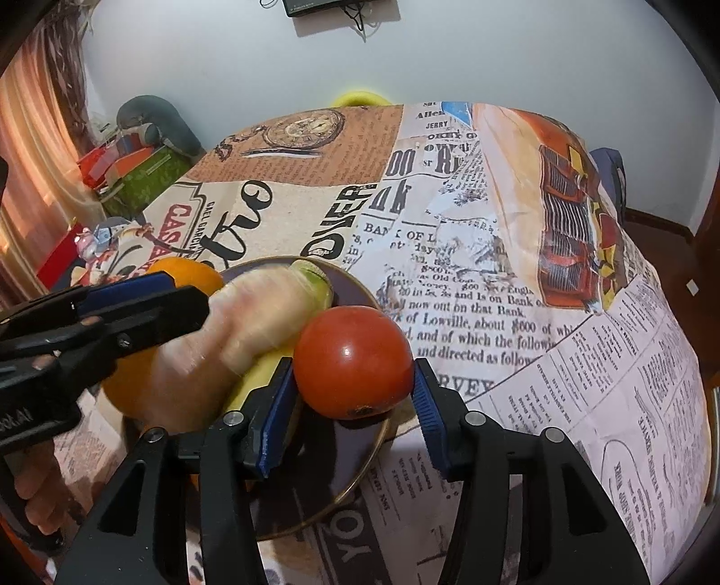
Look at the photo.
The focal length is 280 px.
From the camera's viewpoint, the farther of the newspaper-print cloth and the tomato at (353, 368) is the newspaper-print cloth.
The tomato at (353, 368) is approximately 4.7 centimeters in width.
